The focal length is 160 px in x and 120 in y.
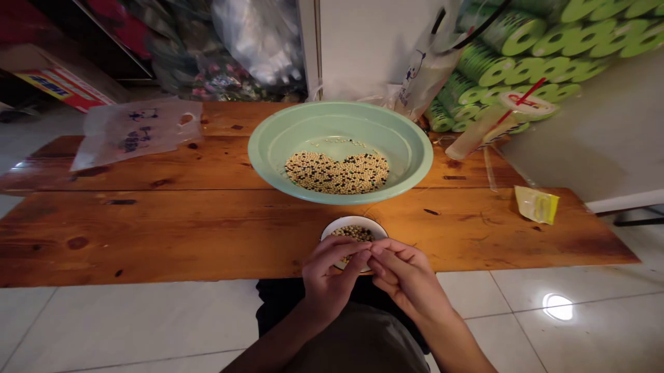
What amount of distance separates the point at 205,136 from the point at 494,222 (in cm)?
75.4

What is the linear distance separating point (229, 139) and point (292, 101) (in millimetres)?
677

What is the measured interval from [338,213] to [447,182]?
289mm

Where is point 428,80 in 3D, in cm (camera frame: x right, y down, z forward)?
(22.4, -35.0, 40.0)

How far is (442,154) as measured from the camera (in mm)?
454

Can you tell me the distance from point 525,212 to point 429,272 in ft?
1.166

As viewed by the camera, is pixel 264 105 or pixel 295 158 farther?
pixel 264 105

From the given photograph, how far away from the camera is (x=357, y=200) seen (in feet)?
0.828

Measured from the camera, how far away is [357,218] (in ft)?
0.938

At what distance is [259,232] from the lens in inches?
12.14

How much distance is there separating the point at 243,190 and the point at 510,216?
1.935 ft

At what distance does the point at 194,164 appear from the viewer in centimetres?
39.4

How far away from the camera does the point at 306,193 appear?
0.249m

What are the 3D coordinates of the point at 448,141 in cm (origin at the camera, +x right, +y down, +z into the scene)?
(32.5, -18.1, 47.7)

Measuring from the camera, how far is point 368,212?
0.344 m

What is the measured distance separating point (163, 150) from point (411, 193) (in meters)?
0.629

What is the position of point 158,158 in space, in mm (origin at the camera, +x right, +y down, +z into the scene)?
(-438, -96, 400)

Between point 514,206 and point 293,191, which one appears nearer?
point 293,191

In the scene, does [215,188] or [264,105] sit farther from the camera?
[264,105]

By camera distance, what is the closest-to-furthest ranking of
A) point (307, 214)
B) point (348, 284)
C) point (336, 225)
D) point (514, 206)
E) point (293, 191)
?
point (348, 284), point (293, 191), point (336, 225), point (307, 214), point (514, 206)

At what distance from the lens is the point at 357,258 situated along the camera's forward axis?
18.2 cm

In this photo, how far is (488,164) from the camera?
0.438m

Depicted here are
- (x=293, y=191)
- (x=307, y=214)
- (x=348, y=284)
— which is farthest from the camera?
(x=307, y=214)
